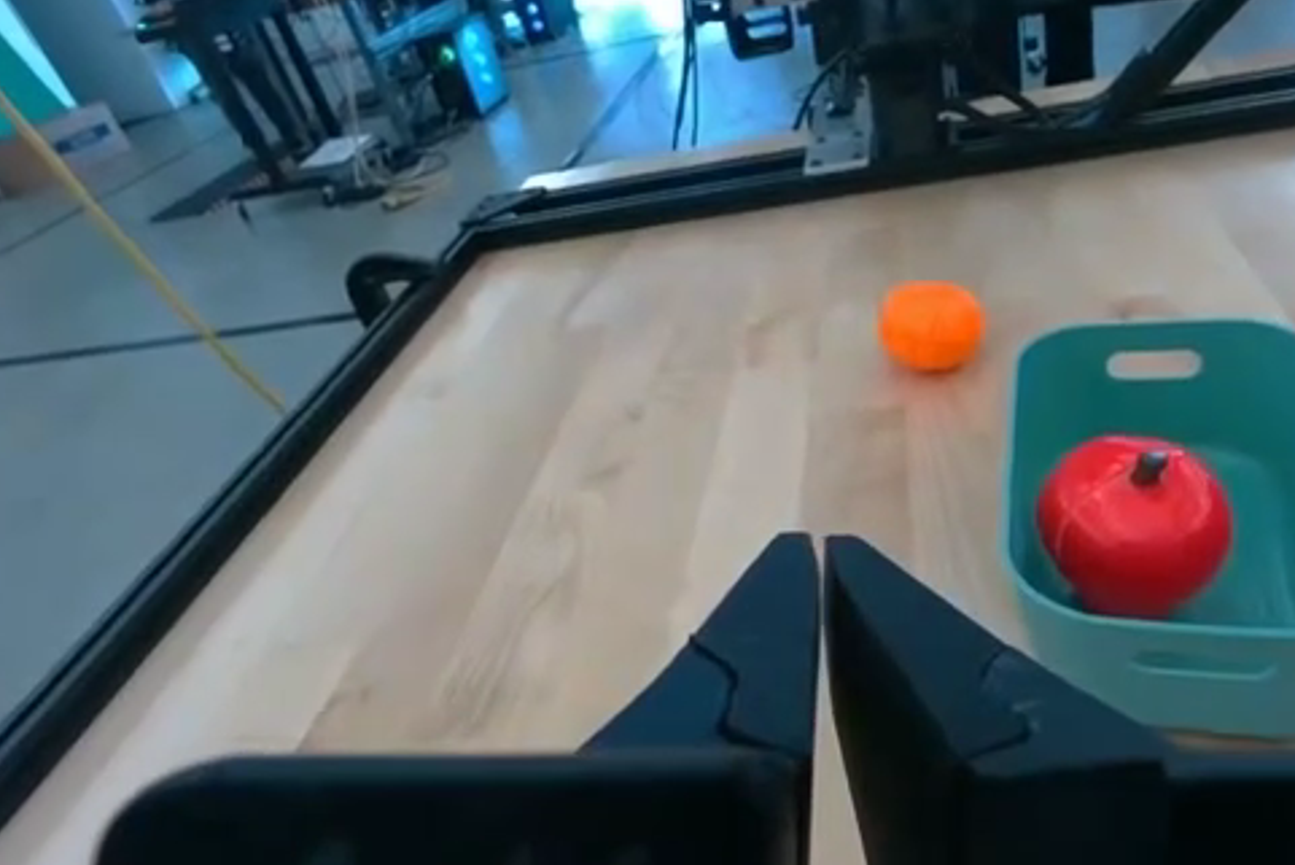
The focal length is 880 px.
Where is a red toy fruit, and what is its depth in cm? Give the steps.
Pixel: (1134, 524)
Endpoints: (1085, 442), (1187, 600)
Size in the image = sqrt((1187 - 1085)**2 + (600 - 442)**2) = 188 px
Physical size ~ 5.8 cm
Distance from the camera = focal length * physical size / size in the image = 880 * 5.8 / 188 = 27.1 cm
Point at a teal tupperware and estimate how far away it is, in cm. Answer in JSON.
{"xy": [1242, 666], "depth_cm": 22.7}
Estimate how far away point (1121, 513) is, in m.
0.263
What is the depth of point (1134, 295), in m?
0.454
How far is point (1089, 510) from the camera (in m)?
0.267
